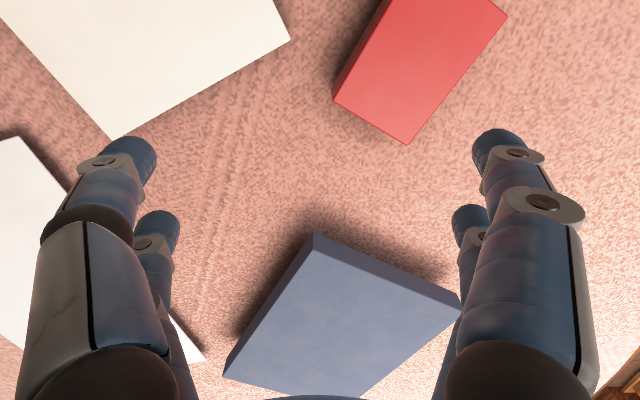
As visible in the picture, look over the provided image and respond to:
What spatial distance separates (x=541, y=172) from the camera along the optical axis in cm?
9.0

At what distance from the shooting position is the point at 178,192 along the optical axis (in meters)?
0.380

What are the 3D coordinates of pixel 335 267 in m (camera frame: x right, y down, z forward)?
(0.019, 0.082, 0.362)

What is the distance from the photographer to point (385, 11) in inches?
9.42

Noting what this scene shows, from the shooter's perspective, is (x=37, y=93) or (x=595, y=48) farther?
(x=37, y=93)

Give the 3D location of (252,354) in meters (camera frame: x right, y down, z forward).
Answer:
(-0.104, 0.238, 0.459)

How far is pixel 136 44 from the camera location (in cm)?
27.1

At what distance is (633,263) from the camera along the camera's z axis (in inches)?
17.69

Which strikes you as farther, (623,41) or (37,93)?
(37,93)

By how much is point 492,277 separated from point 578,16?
1.176ft

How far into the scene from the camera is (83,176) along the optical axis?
0.092 m

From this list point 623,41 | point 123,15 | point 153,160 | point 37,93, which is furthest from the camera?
point 37,93

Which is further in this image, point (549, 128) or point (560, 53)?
point (549, 128)

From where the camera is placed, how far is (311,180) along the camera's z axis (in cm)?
37.1

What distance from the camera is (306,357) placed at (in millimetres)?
464

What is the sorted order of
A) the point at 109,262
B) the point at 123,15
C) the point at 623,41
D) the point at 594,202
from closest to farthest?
the point at 109,262, the point at 123,15, the point at 623,41, the point at 594,202

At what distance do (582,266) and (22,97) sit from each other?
1.526 ft

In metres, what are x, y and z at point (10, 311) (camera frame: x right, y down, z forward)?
(-0.493, 0.177, 0.475)

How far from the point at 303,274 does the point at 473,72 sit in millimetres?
291

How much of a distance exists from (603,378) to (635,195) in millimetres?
487

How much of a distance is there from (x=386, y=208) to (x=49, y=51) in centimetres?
38.6

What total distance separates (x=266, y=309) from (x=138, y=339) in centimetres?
39.5

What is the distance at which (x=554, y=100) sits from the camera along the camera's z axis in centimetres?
32.1
